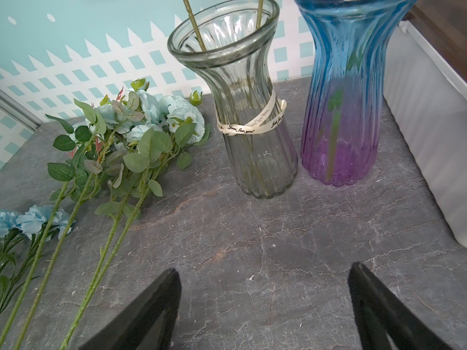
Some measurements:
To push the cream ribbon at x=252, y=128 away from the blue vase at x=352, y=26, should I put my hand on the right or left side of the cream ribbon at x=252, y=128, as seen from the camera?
Right.
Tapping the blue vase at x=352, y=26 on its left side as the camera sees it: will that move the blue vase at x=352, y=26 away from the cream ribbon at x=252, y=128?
Yes.
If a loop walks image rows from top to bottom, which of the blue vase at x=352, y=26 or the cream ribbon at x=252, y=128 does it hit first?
The blue vase.
